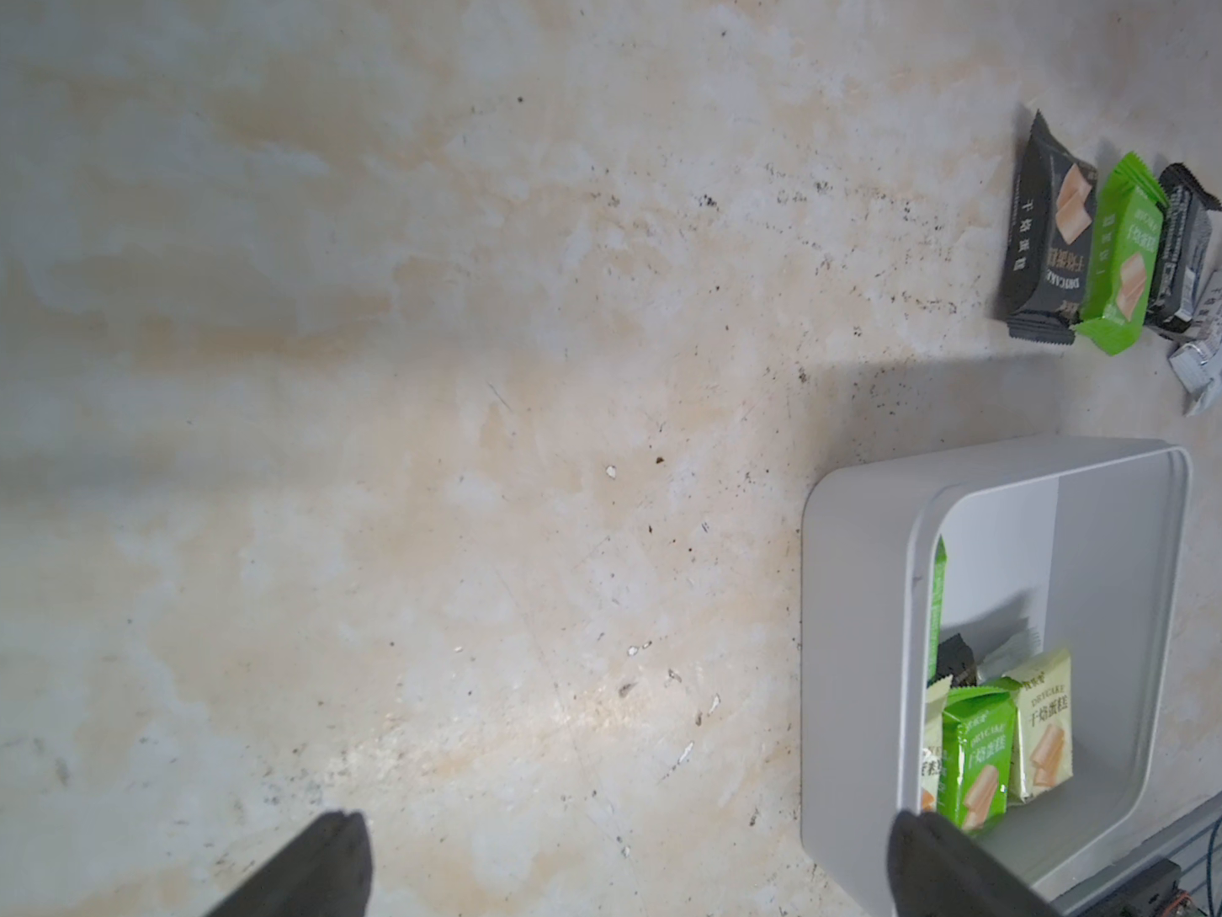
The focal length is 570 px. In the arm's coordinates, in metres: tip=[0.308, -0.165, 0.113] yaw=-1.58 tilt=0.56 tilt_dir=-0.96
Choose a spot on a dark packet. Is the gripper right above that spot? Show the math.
Dark packet: at (1056, 181)
Going straight down, the gripper lands at: (462, 613)
Error right in the picture ≈ 0.267 m
Error up in the picture ≈ 0.152 m
Picture right, in the arm's axes = (cos(yaw), sin(yaw)) = (cos(-1.58), sin(-1.58)) = (-0.009, -1.000)
Picture up, in the arm's axes = (-sin(yaw), cos(yaw)) = (1.000, -0.009)
Move = error right * picture right + error up * picture up = 0.267 * (-0.009, -1.000) + 0.152 * (1.000, -0.009) = (0.150, -0.268) m
New position = tip + move = (0.308, -0.165) + (0.150, -0.268) = (0.458, -0.433) m
Length of the move = sqrt(0.150^2 + (-0.268)^2) = 0.307 m
Lined up (within 0.02 m)? 0.307 >= 0.02, so no
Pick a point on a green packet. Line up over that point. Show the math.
Green packet: at (1129, 199)
Going straight down, the gripper lands at: (462, 613)
Error right in the picture ≈ 0.331 m
Error up in the picture ≈ 0.154 m
Picture right, in the arm's axes = (cos(yaw), sin(yaw)) = (cos(-1.58), sin(-1.58)) = (-0.009, -1.000)
Picture up, in the arm's axes = (-sin(yaw), cos(yaw)) = (1.000, -0.009)
Move = error right * picture right + error up * picture up = 0.331 * (-0.009, -1.000) + 0.154 * (1.000, -0.009) = (0.151, -0.332) m
New position = tip + move = (0.308, -0.165) + (0.151, -0.332) = (0.459, -0.497) m
Length of the move = sqrt(0.151^2 + (-0.332)^2) = 0.365 m
Lined up already (within 0.02 m)? 0.365 >= 0.02, so no
